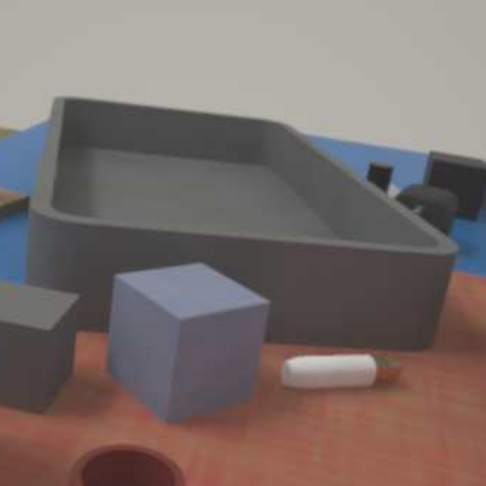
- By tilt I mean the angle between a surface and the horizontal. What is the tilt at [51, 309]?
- 0 degrees.
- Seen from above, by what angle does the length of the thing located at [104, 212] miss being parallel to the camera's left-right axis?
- 78 degrees.
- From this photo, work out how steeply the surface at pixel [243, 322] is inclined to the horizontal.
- 90 degrees.
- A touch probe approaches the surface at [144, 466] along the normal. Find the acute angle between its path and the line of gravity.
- 87 degrees.
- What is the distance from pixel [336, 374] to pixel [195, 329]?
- 0.072 metres.
